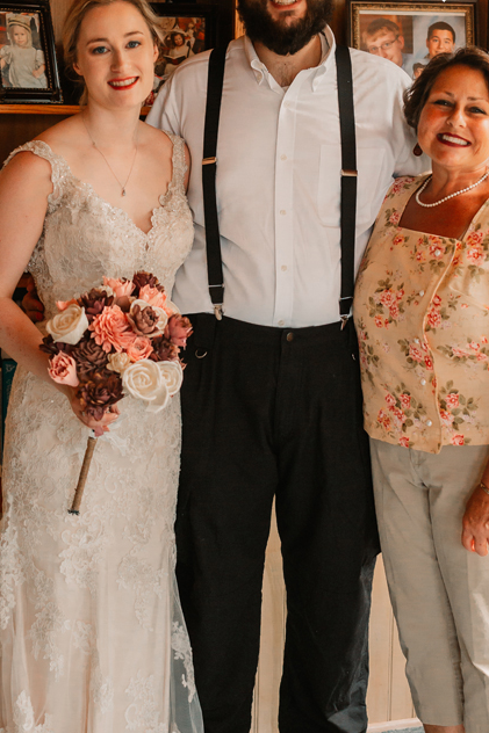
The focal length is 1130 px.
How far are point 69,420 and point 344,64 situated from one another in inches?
34.9

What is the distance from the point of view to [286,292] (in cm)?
219

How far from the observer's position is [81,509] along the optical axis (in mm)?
2104

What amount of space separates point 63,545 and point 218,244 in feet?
2.11

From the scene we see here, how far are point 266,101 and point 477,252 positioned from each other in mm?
531

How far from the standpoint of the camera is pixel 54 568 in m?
2.11

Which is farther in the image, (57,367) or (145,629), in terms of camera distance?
(145,629)

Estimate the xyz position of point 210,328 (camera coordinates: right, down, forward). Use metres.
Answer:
(-0.07, -0.07, 2.20)

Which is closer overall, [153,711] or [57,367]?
[57,367]

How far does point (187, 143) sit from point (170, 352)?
1.83 ft

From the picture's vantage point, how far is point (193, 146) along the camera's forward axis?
7.43 ft

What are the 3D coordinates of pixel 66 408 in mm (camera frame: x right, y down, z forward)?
(-329, 78, 2097)

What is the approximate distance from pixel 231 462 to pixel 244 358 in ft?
0.68

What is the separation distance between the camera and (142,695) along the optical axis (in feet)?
7.12

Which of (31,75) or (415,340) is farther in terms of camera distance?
(31,75)

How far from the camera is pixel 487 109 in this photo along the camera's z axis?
6.74 feet

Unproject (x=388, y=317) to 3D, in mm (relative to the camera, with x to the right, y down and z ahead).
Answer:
(269, -93, 2118)

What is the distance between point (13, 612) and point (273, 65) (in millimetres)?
1176

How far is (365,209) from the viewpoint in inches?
88.9

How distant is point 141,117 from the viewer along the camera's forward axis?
2489 millimetres

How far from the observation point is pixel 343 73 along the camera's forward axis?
2.23 meters
